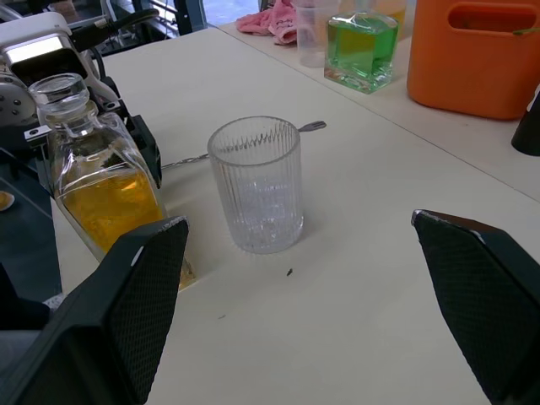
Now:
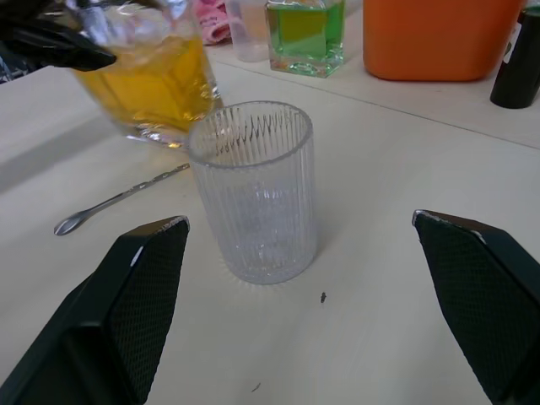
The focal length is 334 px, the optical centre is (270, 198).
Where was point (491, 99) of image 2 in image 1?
[512, 143]
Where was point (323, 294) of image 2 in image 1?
[291, 269]
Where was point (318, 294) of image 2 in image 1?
[287, 268]
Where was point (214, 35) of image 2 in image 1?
[285, 37]
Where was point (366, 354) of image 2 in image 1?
[304, 317]
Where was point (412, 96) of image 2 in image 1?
[439, 125]
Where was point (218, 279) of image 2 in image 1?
[223, 243]
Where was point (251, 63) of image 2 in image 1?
[309, 68]
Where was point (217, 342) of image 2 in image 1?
[208, 284]
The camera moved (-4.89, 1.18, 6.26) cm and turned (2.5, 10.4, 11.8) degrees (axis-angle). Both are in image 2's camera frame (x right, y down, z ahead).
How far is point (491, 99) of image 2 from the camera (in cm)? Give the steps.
Same point in image 1: (512, 143)
Lens distortion: small
Corrected for the turn = (512, 143) rotated by (-2.5, -10.4, -11.8) degrees = (416, 125)
Disparity in x = 416 - 491 = -75 px
Pixels from centre = 416 - 270 = 146 px
Depth = (focal length × move right - pixels from centre × move ahead) / disparity = (334 × (-4.89) - 146 × 6.26) / (-75) = (-1633.26 - 913.96) / (-75) = -2547.22 / (-75) = 34.0 cm
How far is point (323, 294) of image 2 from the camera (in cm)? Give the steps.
Same point in image 1: (291, 269)
Lens distortion: small
Corrected for the turn = (291, 269) rotated by (-2.5, -10.4, -11.8) degrees = (246, 285)
Disparity in x = 246 - 323 = -77 px
Pixels from centre = 246 - 270 = -24 px
Depth = (focal length × move right - pixels from centre × move ahead) / disparity = (334 × (-4.89) - (-24) × 6.26) / (-77) = (-1633.26 - (-150.24)) / (-77) = -1483.02 / (-77) = 19.3 cm
